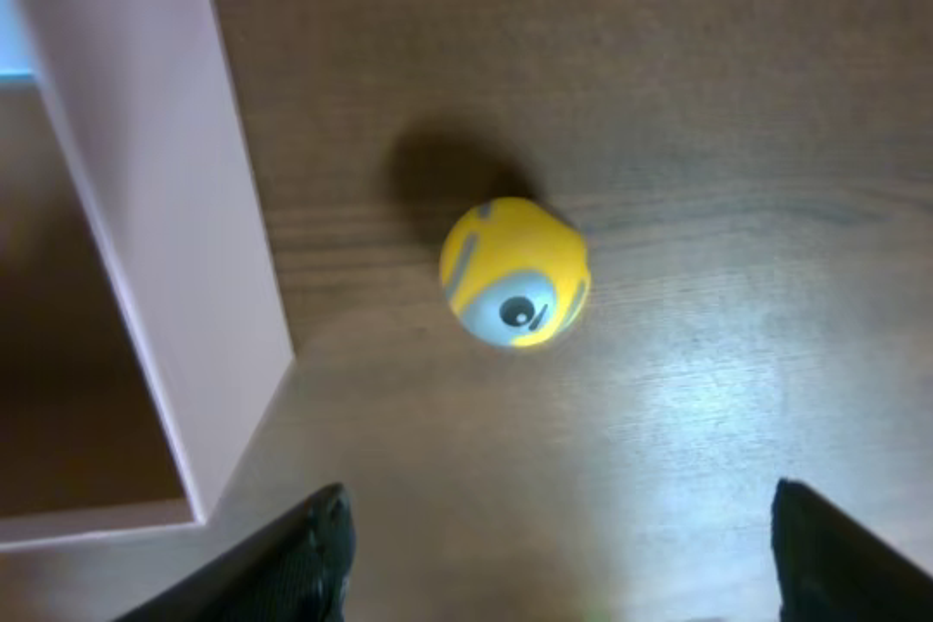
Tell me which way, left or right, the TCP should go for the yellow toy. -> Left
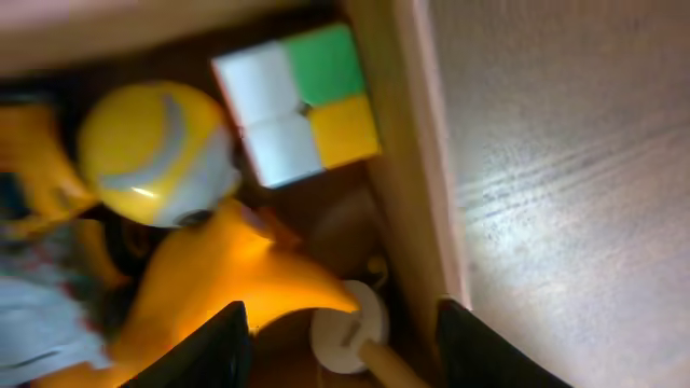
Tell me which way, left or right, the TCP should go for the multicoloured two-by-two puzzle cube. -> Left
